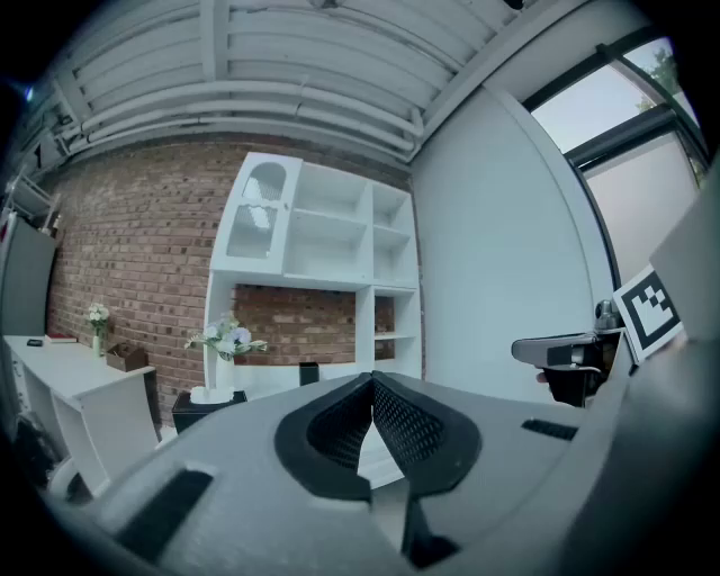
The spot at column 421, row 262 lies at roughly 1374 millimeters from the camera.
The z-distance from the camera to the spot at column 442, row 196 is 1176 millimeters.
The spot at column 402, row 347 is at a depth of 970 millimeters.
From the viewpoint of this photo, the spot at column 311, row 294 is 971 millimeters away.
